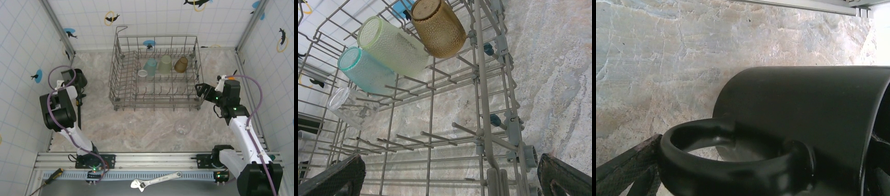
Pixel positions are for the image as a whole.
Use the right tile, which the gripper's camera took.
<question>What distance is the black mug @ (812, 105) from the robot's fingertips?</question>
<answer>About 3.1 cm.</answer>
